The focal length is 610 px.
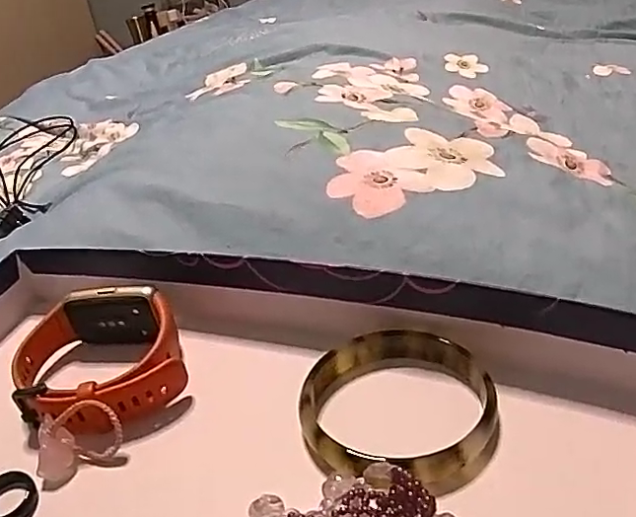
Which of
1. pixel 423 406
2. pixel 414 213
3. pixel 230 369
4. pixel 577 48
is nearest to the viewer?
pixel 423 406

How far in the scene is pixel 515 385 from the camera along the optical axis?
19.0cm

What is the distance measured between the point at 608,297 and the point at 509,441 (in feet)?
0.703

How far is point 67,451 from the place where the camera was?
0.597ft

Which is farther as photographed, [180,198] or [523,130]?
[523,130]

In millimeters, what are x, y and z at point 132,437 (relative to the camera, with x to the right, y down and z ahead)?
(-63, 59, 191)

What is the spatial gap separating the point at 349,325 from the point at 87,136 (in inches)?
31.95

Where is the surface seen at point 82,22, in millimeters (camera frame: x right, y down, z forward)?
(-1089, -1238, 2679)

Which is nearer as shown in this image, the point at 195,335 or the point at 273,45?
the point at 195,335

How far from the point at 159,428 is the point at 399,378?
3.26 inches

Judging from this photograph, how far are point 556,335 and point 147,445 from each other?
0.455ft

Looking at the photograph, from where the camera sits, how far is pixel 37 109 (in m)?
1.092

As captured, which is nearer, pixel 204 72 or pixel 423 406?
pixel 423 406

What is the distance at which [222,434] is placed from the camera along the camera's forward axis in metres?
0.187

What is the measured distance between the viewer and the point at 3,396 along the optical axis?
0.223 metres

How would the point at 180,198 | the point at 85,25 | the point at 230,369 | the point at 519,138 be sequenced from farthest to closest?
the point at 85,25
the point at 519,138
the point at 180,198
the point at 230,369

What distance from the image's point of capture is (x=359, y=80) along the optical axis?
0.667 meters

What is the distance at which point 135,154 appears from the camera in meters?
0.584

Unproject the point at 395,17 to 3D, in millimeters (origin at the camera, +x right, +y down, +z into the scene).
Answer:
(146, -464, 1076)

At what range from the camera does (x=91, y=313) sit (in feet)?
0.755

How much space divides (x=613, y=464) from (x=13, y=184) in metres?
0.834

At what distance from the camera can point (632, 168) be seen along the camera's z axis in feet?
1.837

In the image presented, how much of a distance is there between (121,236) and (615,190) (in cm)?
41.0
